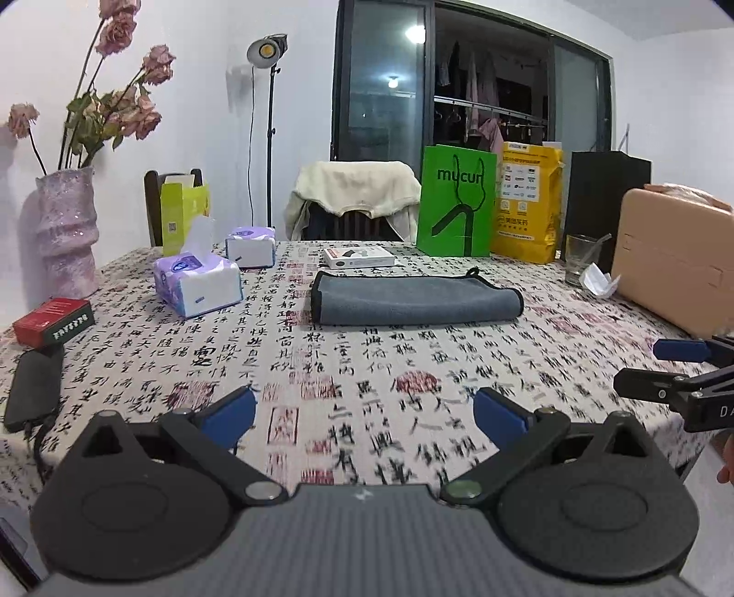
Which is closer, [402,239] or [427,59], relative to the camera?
[402,239]

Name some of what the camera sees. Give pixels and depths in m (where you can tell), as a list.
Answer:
- calligraphy-print tablecloth (367, 391): 0.308 m
- white box (359, 257): 0.682 m
- red box (53, 320)
- grey towel (415, 297): 0.480 m

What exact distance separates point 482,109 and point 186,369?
3513mm

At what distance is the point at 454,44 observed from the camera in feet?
8.951

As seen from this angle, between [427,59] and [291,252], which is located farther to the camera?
[427,59]

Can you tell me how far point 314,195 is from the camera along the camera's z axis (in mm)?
1492

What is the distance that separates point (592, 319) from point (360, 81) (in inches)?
85.94

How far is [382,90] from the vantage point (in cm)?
201.6

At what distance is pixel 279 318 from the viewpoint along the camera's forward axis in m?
0.445

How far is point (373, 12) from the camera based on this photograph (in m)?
1.740

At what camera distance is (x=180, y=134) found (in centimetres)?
106.0

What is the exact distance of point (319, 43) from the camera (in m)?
1.722

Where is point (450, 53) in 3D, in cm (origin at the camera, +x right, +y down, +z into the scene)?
(88.9, -262.6, 279.1)

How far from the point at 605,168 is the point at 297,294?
761 mm

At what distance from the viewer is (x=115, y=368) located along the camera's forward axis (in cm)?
30.2

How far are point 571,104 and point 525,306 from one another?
2.733 m

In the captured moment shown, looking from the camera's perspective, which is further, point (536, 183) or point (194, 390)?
point (536, 183)

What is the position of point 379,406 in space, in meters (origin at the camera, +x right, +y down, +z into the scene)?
(0.012, 0.087, 0.288)
